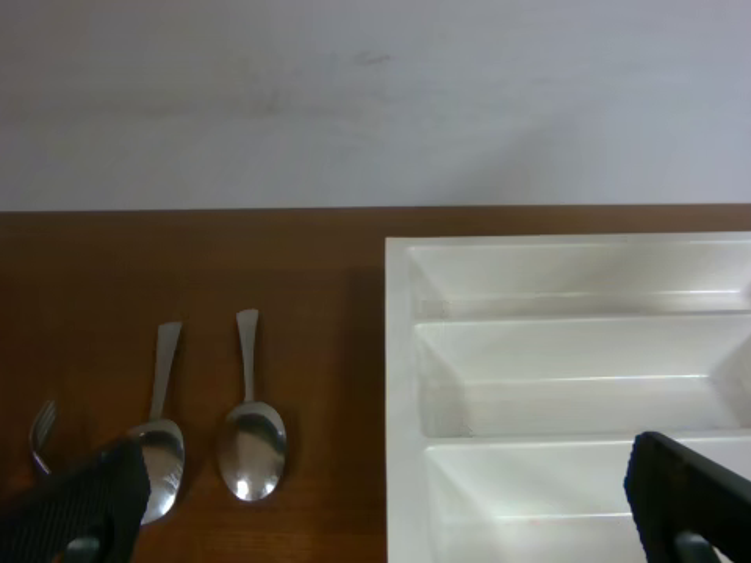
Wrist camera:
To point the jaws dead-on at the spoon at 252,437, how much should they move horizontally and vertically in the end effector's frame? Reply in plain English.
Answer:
Shift 8.2 centimetres left and 14.2 centimetres down.
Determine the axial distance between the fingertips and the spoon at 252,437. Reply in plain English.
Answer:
15.8 centimetres forward.
